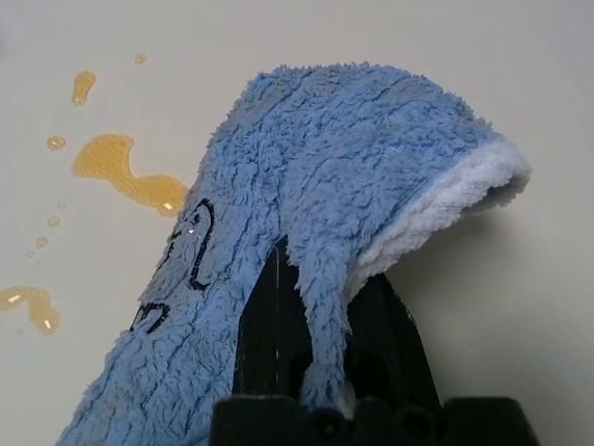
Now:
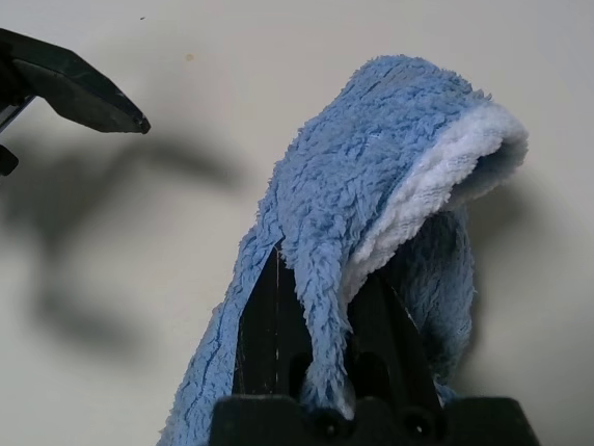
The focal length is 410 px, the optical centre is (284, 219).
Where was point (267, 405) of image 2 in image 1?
on the gripper
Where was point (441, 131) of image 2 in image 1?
moved
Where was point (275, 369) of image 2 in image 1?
on the gripper
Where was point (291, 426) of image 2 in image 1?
on the gripper
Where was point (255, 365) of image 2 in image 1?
on the gripper
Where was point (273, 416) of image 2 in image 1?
on the gripper
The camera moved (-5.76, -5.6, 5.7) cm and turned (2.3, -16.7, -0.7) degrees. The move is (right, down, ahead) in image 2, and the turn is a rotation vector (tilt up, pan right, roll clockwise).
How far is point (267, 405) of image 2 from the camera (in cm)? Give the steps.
In image 1: it moves with the camera, so can't triangulate
Estimated depth ~ 6.0 cm
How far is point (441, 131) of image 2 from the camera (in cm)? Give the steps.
In image 1: it moved, so can't triangulate
Estimated depth ~ 8.6 cm
